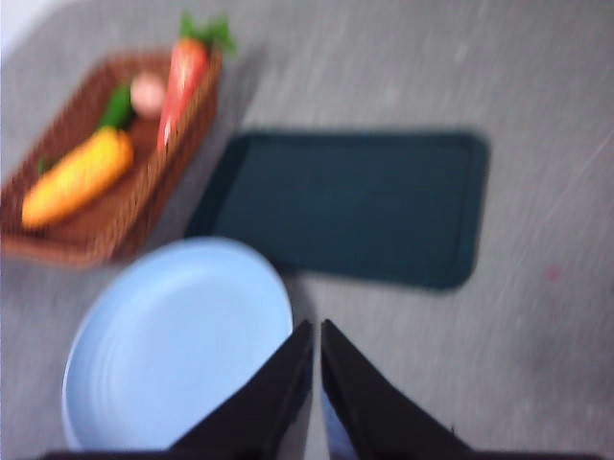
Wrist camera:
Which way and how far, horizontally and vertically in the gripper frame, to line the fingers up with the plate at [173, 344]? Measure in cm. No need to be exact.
It's 12 cm left and 15 cm down in the gripper's frame.
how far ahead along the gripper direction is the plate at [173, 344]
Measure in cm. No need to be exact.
It's 21 cm.
